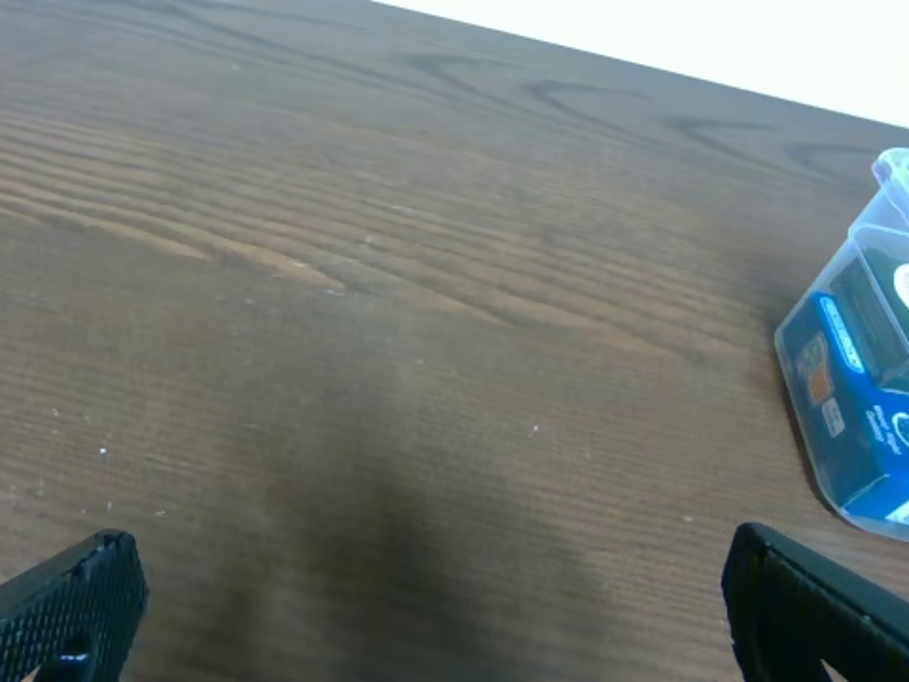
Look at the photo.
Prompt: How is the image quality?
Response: Slightly soft, with a blown-out white background.

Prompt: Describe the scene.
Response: A dark brown wooden surface with visible grain fills most of the view, with a bright white area beyond its edge at the top right. A clear plastic container holding a blue package and a dark green item is partly cut off at the right. Two black gripper fingers show at the bottom corners.

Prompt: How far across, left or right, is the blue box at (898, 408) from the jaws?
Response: 187 mm to the right to line up with the blue box at (898, 408).

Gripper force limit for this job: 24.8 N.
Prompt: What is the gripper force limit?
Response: The gripper force limit is 24.8 N.

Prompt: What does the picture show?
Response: A mostly empty wooden tabletop seen between two dark gripper fingers, with a packed clear plastic container at the right edge.

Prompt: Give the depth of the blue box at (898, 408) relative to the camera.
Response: Somewhere near 236 mm.

